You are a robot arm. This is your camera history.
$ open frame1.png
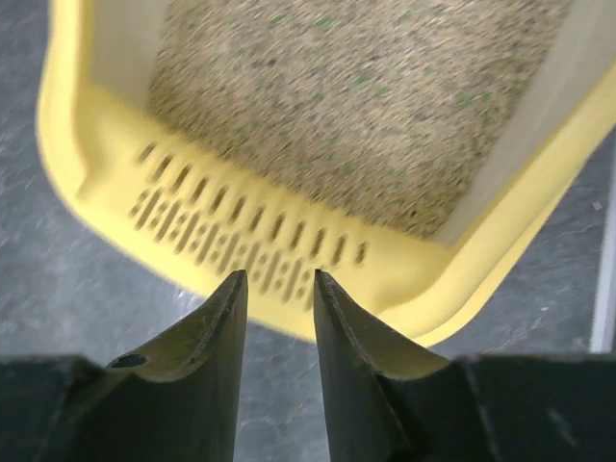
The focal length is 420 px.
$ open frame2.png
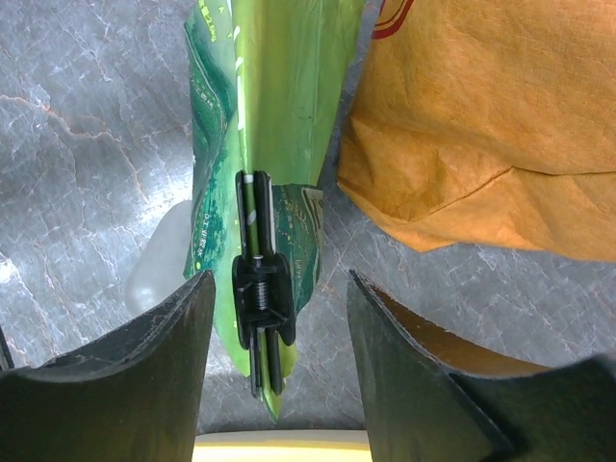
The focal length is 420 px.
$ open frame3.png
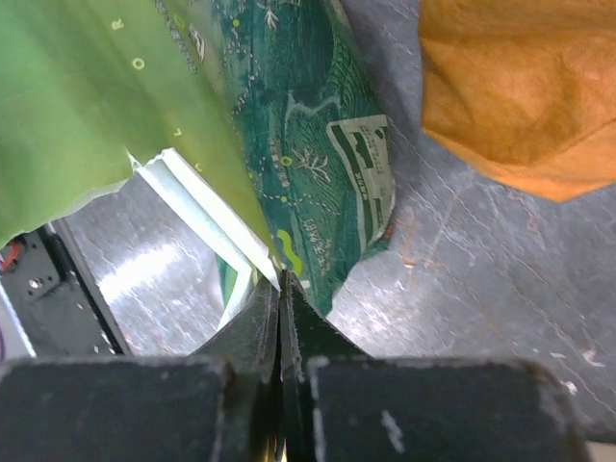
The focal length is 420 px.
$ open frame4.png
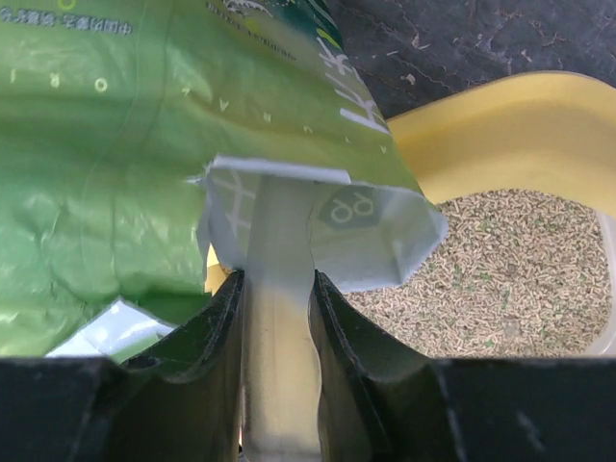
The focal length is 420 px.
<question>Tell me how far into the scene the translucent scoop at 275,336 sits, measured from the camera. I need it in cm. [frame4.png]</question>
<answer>12.2 cm</answer>
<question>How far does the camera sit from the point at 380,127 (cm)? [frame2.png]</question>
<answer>30.2 cm</answer>
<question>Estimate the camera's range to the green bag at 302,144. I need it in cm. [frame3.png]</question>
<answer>18.9 cm</answer>
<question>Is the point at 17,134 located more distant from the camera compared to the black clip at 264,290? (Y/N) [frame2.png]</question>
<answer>Y</answer>
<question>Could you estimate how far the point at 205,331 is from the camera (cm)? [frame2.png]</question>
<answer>13.0 cm</answer>
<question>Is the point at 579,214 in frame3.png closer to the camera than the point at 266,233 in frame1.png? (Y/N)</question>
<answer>N</answer>
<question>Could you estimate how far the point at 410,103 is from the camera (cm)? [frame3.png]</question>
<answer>29.4 cm</answer>
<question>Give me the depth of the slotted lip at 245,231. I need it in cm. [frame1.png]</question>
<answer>22.8 cm</answer>
